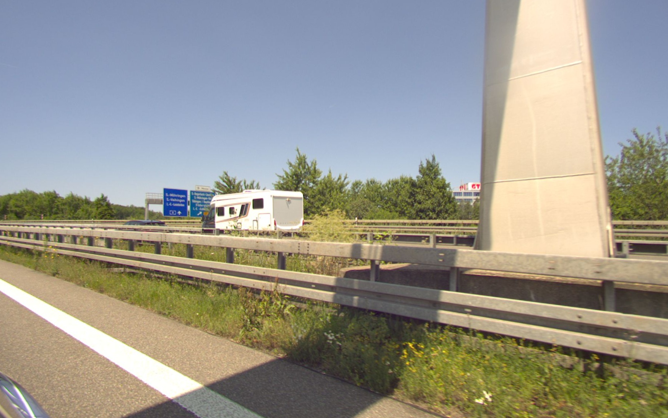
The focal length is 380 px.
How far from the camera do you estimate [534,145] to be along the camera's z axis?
419cm

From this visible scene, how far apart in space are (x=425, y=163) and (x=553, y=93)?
997 inches

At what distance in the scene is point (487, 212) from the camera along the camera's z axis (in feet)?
14.7

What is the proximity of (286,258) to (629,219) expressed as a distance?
2023 cm

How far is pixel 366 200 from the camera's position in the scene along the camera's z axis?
33.0m

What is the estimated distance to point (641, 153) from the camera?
19.9 m

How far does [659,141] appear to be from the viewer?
2013 centimetres

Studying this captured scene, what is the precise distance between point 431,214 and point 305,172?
46.5 feet

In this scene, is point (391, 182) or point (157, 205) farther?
point (157, 205)

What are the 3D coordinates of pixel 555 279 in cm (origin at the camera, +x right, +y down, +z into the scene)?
(204, 63, 355)

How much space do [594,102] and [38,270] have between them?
43.6ft

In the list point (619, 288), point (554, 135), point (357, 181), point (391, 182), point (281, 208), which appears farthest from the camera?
point (357, 181)

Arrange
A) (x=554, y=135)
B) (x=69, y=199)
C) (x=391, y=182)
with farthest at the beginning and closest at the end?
(x=69, y=199)
(x=391, y=182)
(x=554, y=135)

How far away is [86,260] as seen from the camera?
10518 mm

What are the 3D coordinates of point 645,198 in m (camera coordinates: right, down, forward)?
(15.91, -0.49, 19.84)

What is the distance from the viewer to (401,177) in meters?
50.6

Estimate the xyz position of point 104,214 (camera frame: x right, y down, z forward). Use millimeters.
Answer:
(-39571, 997, 65102)

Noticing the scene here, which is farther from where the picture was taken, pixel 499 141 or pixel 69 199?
pixel 69 199

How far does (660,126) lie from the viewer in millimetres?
20197

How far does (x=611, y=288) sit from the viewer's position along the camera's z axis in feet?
10.5

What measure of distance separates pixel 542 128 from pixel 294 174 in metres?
32.3

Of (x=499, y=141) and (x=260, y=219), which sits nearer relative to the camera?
(x=499, y=141)

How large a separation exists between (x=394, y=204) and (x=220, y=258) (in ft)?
138
